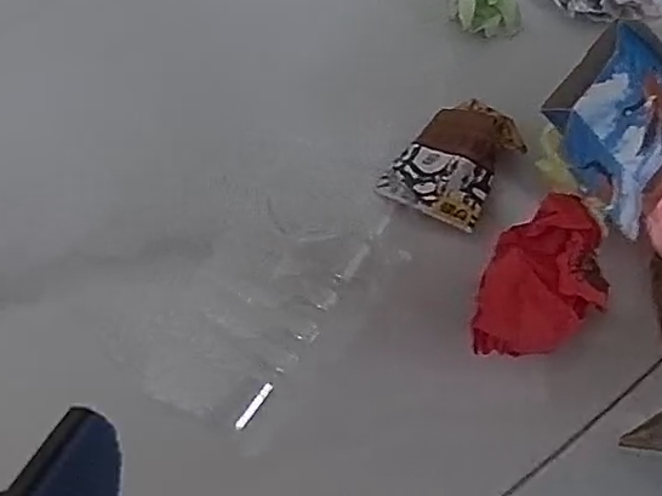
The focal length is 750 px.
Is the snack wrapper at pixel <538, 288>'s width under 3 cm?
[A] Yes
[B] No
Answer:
B
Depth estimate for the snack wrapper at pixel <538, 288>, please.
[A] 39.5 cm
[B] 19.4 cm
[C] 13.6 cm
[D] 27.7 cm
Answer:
D
